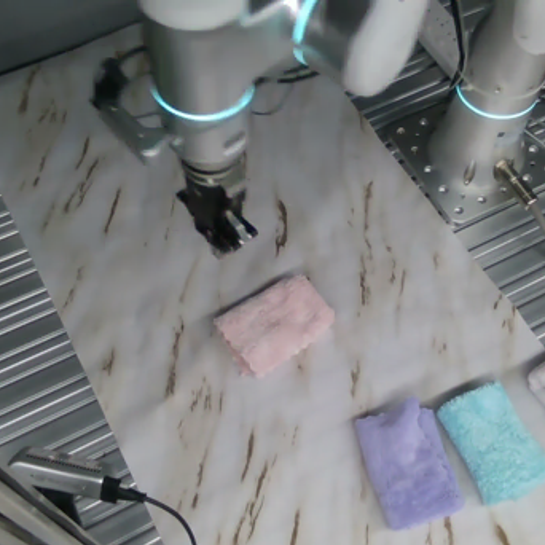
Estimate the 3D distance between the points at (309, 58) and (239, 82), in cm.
7.3
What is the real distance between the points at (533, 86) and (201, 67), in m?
0.56
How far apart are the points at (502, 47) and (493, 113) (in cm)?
12.2
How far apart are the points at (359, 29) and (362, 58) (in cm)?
2.5
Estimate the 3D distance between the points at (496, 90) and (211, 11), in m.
0.55
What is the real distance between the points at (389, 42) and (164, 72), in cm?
21.0
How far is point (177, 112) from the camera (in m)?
0.73
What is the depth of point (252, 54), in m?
0.69
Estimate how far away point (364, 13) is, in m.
0.66
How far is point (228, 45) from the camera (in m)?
0.66
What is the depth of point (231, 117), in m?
0.74
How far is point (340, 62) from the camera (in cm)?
69.0
